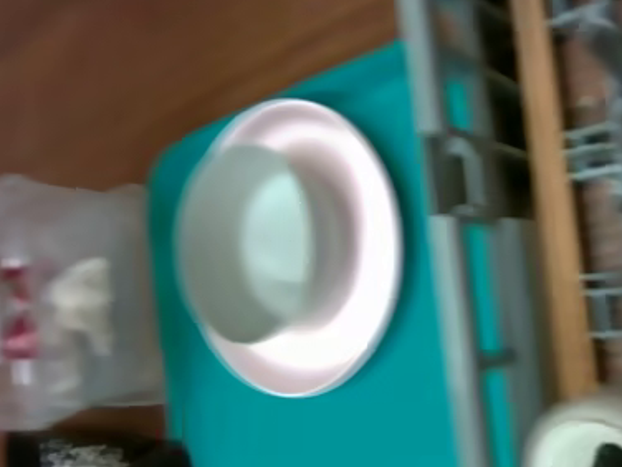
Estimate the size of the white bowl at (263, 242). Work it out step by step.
True size ≈ 11.8 cm
Edge pixels: (262, 148), (262, 338)
Apparent size = 338 - 148 = 190 px
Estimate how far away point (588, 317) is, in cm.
23.9
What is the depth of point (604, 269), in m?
0.25
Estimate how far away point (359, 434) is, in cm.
33.7
